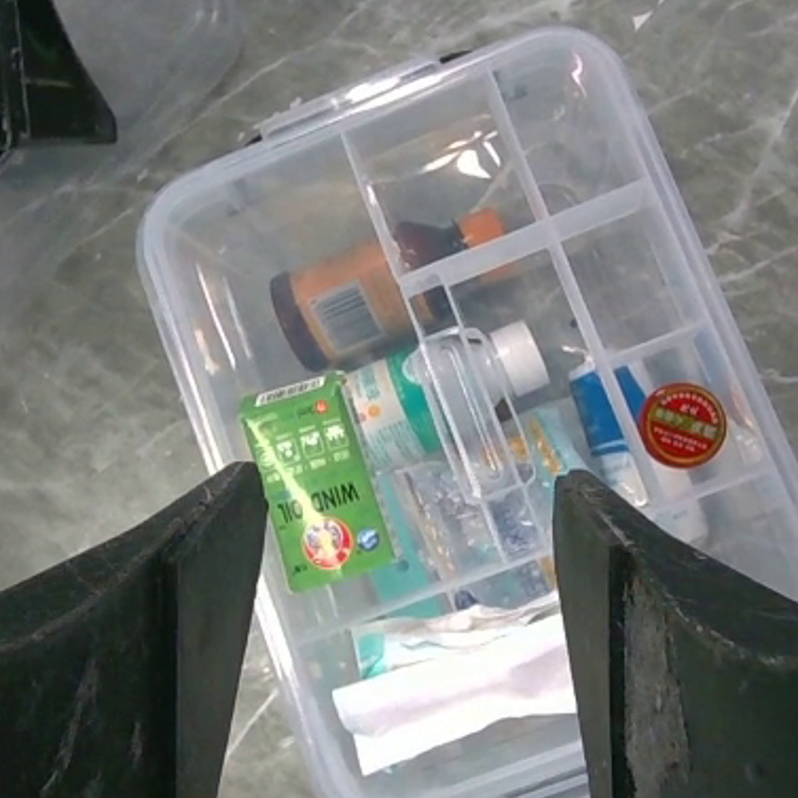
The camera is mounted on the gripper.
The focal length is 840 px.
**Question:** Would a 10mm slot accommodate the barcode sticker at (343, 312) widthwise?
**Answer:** no

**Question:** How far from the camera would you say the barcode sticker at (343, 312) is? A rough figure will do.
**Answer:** The camera is 33cm from the barcode sticker at (343, 312).

